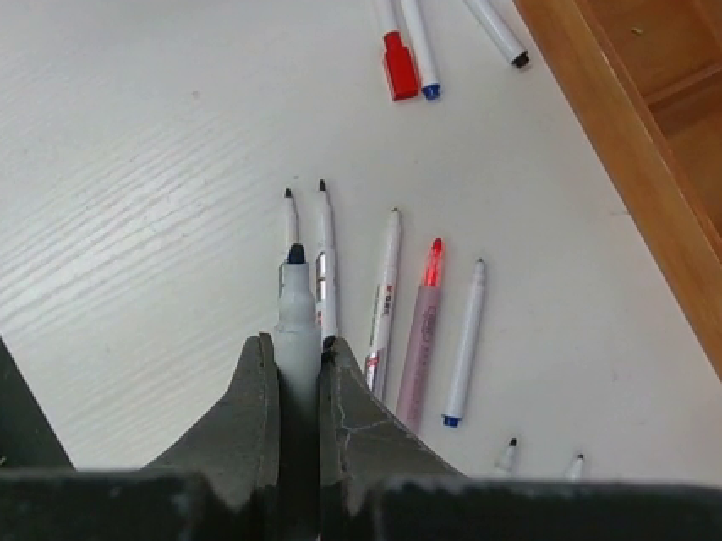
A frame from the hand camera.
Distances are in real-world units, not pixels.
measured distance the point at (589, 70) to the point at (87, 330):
10.9 inches
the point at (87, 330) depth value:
12.8 inches
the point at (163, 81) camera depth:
13.5 inches
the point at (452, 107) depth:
13.8 inches
